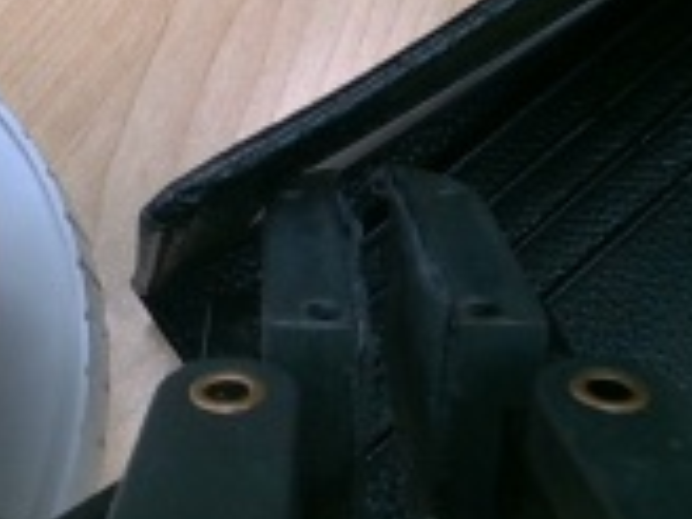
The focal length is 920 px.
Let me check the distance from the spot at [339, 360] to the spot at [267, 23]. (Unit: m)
~0.138 metres
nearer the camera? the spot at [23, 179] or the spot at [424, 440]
The spot at [424, 440] is nearer the lens.
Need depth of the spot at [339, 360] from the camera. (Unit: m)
0.079 metres or so.
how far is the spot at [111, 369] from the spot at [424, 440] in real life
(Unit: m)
It comes to 0.102 metres.
